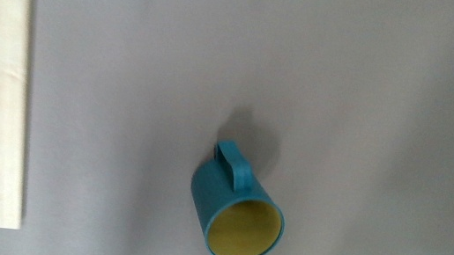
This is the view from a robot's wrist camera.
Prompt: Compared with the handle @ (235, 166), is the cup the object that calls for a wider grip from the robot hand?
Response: Yes.

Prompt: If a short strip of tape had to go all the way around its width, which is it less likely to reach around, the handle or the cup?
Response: The cup.

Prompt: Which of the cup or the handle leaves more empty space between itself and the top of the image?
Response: The cup.

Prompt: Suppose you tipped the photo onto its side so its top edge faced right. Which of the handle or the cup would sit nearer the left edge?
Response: The cup.

